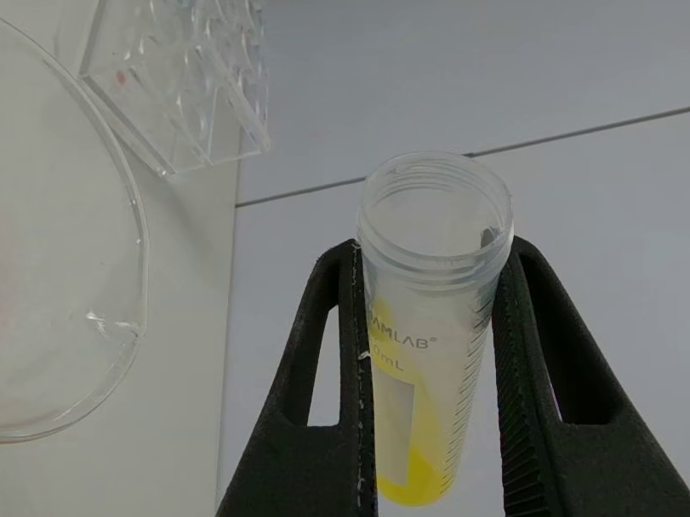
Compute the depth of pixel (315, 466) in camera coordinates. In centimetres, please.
Estimated at 7.6 cm.
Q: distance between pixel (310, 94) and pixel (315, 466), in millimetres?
roughly 462 mm
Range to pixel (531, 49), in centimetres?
Somewhere near 44.9 cm.
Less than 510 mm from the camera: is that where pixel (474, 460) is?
Yes.
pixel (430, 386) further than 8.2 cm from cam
Yes.
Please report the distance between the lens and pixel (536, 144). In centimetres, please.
Maybe 40.6 cm.
